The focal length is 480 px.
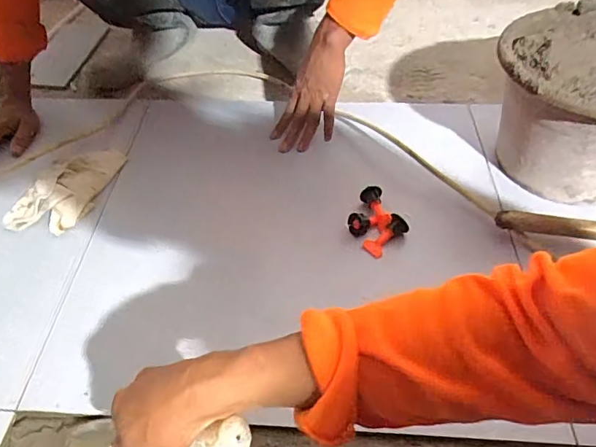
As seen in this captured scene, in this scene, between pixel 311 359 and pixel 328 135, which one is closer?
pixel 311 359

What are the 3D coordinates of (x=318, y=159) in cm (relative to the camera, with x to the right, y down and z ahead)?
(3.5, -11.1, 83.1)

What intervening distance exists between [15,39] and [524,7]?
1222 millimetres

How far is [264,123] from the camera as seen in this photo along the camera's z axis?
0.88 meters

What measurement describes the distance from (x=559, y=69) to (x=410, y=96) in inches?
14.62

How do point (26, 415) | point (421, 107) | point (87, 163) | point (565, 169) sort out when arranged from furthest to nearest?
point (421, 107), point (87, 163), point (565, 169), point (26, 415)

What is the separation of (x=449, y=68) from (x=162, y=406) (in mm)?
936

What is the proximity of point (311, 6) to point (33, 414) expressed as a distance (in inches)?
31.67

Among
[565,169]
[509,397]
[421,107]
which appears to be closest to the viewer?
[509,397]

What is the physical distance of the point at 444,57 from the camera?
1.07m

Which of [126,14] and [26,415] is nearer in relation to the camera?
[26,415]

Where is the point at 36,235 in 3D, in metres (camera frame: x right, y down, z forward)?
(-0.381, 0.017, 0.691)

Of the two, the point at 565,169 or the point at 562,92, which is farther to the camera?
the point at 565,169

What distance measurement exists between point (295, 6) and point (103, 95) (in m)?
0.45

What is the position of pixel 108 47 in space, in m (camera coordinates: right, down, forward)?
(-0.387, -0.360, 0.967)

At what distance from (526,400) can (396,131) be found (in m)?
0.62

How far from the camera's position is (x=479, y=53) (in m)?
1.09

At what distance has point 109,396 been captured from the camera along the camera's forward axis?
1.774 ft

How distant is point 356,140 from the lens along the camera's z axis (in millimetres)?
837

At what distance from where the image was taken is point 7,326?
0.61 meters

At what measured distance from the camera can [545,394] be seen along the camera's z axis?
0.30m

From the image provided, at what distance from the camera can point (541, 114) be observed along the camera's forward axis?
2.083 ft

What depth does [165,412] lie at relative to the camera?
342 mm
